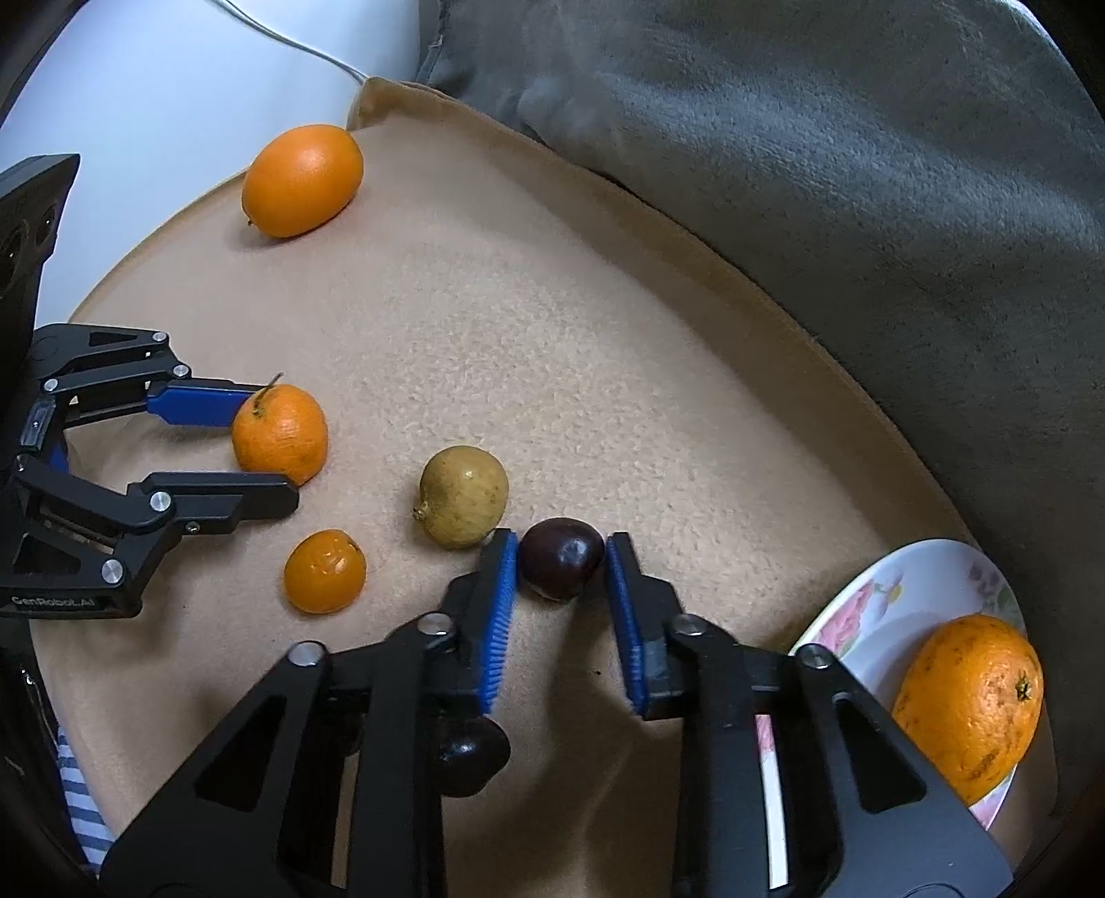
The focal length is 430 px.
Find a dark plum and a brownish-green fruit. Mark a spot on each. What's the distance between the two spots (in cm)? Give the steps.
Dark plum: pixel (558, 550), depth ≈ 10.8 cm
Brownish-green fruit: pixel (462, 488), depth ≈ 10.9 cm
Gap in the image plane ≈ 3.0 cm
Depth gap = 10.9 − 10.8 = 0.1 cm
Total distance = √(gap in the image plane² + depth gap²) = √(3.0² + 0.1²) = 3.0 cm
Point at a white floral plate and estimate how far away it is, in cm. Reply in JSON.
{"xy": [880, 619], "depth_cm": 9.7}
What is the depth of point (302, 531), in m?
0.12
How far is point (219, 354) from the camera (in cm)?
15.4
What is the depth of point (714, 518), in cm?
13.0
